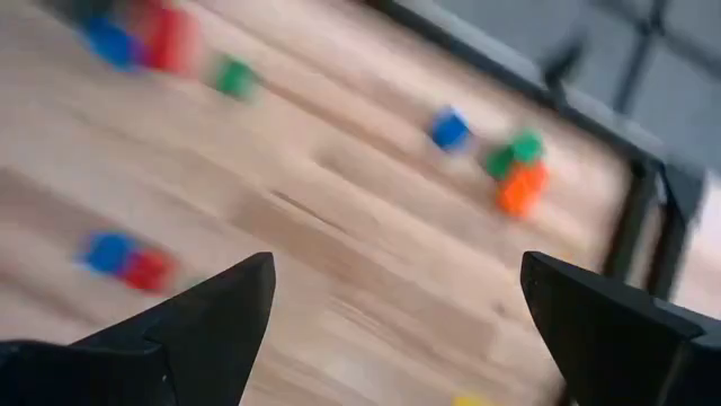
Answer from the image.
Q1. How far off is the surface at (x=375, y=338) from the surface at (x=259, y=193)? Give it in cm. Just the number.
A1. 18.0

Q2. closest to cam between the surface at (x=572, y=360) and the surface at (x=353, y=247)?
A2. surface at (x=572, y=360)

Q3. I'm wondering how far the surface at (x=572, y=360) is from the surface at (x=353, y=247). Give it in cm. Just the number.
A3. 28.6

